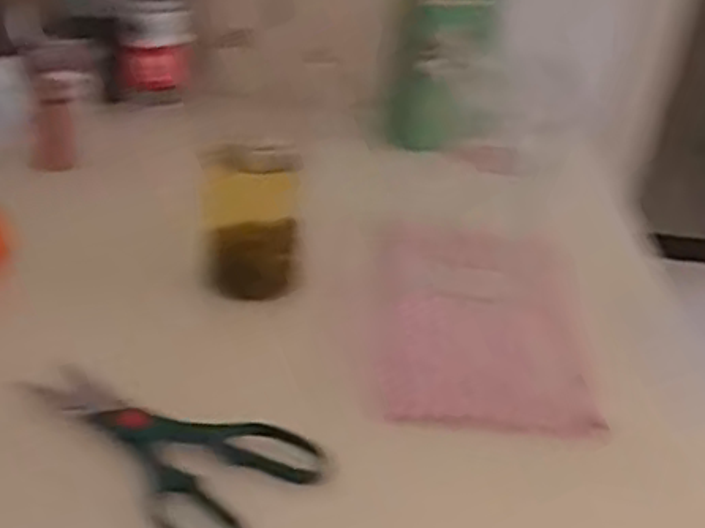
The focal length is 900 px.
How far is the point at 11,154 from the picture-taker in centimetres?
77.5

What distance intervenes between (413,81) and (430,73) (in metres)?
0.022

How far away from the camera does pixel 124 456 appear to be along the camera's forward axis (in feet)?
1.687

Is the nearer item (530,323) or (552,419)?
(552,419)

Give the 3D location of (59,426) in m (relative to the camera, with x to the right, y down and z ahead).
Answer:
(-0.180, 0.099, 0.537)

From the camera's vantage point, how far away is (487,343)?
0.691m

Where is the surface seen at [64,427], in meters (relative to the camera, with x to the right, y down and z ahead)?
(-0.176, 0.100, 0.535)

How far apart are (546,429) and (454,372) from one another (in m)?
0.111

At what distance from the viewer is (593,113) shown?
4.018ft

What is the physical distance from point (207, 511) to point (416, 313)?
258 millimetres

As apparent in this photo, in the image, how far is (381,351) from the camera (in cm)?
65.9

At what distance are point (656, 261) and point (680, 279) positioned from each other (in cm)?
9.7

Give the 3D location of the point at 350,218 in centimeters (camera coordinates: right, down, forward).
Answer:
(-0.3, -5.0, 102.3)

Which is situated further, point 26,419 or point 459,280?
point 459,280

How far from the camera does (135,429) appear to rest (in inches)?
20.37

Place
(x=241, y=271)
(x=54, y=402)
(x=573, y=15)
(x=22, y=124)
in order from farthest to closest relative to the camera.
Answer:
(x=573, y=15) → (x=22, y=124) → (x=241, y=271) → (x=54, y=402)

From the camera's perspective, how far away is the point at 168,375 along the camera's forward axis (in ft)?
2.029

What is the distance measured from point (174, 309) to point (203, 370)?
53 mm

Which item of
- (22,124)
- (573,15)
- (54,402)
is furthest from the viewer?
(573,15)

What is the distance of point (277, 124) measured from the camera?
1022mm

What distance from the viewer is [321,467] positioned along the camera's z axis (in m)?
0.520

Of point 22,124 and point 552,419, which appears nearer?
point 552,419

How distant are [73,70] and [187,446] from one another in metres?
0.486
